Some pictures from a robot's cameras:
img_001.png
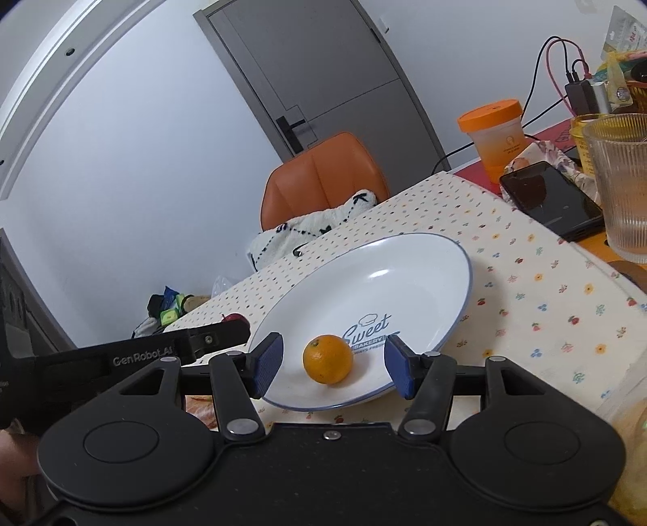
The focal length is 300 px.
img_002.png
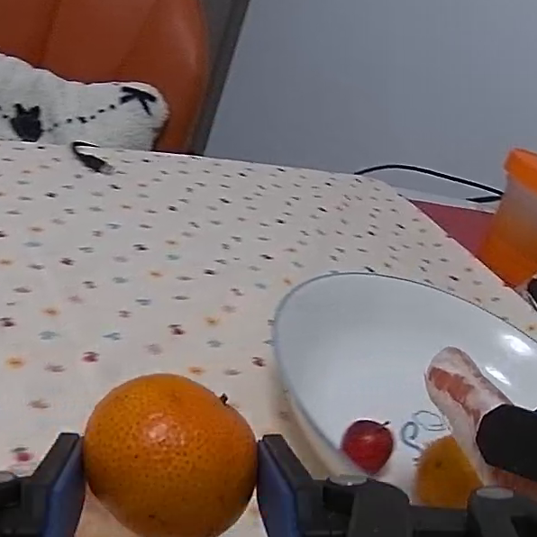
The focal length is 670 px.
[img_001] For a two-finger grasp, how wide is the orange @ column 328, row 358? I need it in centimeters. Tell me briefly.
Best guess: 3.9 centimeters.
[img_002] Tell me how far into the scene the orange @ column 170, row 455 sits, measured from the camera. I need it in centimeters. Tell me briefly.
Approximately 13.5 centimeters.
